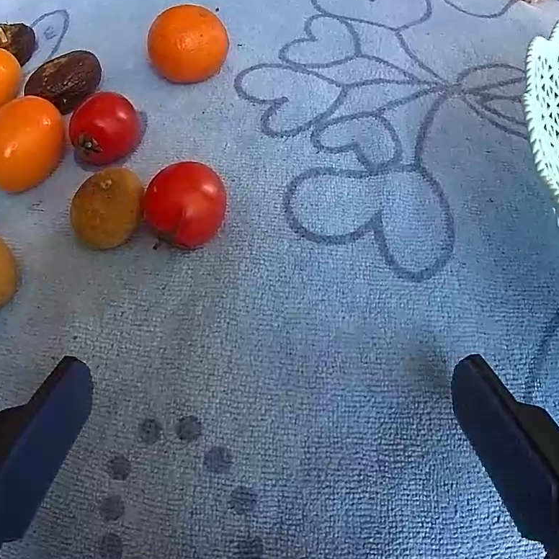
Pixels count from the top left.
**is the tomato seen at (183, 204) thinner than 0.01m across**
No

**Need depth of the tomato seen at (183, 204) from the camera.**
~0.135m

**Could you estimate how far the blue towel seen at (271, 513) is from the camera?**
~0.099m

